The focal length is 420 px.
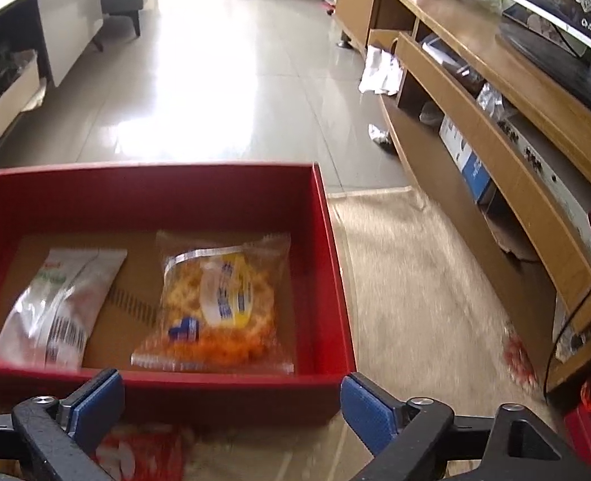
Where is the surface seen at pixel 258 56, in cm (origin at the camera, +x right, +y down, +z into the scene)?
(-11.0, -64.1, 136.5)

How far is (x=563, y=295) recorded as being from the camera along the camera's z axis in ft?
1.250

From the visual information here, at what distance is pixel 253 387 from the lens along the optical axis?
196 mm

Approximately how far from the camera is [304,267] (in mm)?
317

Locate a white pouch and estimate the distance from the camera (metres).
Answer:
[62, 304], 0.253 metres

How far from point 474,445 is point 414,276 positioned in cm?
27.0

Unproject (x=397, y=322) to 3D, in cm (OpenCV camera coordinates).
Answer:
(7.9, 6.1, 31.1)

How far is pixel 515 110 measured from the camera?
0.526m

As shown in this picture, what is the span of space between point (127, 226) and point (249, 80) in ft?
3.277

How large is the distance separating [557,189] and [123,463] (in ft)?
1.692

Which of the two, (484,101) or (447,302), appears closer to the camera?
(447,302)

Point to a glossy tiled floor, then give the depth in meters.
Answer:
[236,87], 1.163 meters

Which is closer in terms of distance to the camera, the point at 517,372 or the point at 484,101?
the point at 517,372

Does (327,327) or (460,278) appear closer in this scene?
(327,327)

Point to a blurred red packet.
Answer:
(140, 455)

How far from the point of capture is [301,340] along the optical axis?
28.7 centimetres

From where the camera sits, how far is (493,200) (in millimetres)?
658

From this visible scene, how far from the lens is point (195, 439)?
233mm

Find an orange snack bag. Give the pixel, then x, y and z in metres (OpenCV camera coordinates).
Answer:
(219, 301), at (-0.049, 0.039, 0.268)

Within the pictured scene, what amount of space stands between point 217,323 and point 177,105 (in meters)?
0.942

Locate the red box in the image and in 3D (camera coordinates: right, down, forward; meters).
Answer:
(135, 385), at (-0.078, 0.071, 0.189)

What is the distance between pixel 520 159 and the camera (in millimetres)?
468
